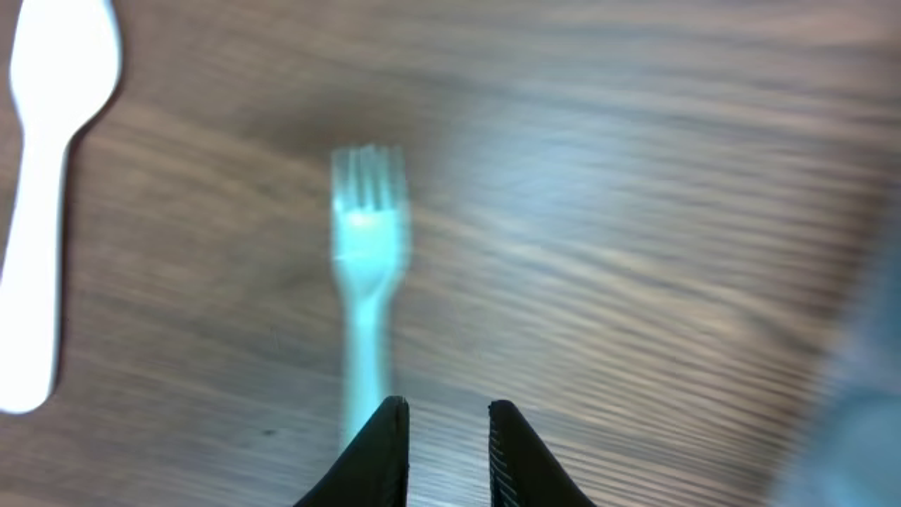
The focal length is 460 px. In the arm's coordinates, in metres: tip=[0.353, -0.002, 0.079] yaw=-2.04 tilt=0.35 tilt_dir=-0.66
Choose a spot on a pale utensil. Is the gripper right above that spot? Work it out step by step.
Pale utensil: at (66, 47)
Spot straight below the gripper: (434, 314)
Error right in the image ≈ -0.128 m
Error up in the image ≈ 0.098 m
Image right, in the arm's axes = (cos(yaw), sin(yaw)) = (cos(-2.04), sin(-2.04)) = (-0.452, -0.892)
Image up, in the arm's axes = (-sin(yaw), cos(yaw)) = (0.892, -0.452)
Move = error right × image right + error up × image up = -0.128 × (-0.452, -0.892) + 0.098 × (0.892, -0.452) = (0.145, 0.070) m
New position = tip + move = (0.353, -0.002) + (0.145, 0.070) = (0.498, 0.068) m
Distance to move = √(0.145² + 0.070²) = 0.161 m
Lined up (within 0.02 m)? 0.161 ≥ 0.02, so no
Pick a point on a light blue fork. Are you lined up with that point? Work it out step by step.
Light blue fork: at (370, 216)
Spot straight below the gripper: (434, 314)
Error right in the image ≈ -0.025 m
Error up in the image ≈ 0.040 m
Image right, in the arm's axes = (cos(yaw), sin(yaw)) = (cos(-2.04), sin(-2.04)) = (-0.452, -0.892)
Image up, in the arm's axes = (-sin(yaw), cos(yaw)) = (0.892, -0.452)
Move = error right × image right + error up × image up = -0.025 × (-0.452, -0.892) + 0.040 × (0.892, -0.452) = (0.047, 0.004) m
New position = tip + move = (0.353, -0.002) + (0.047, 0.004) = (0.400, 0.002) m
Distance to move = √(0.047² + 0.004²) = 0.047 m
Lined up (within 0.02 m)? 0.047 ≥ 0.02, so no
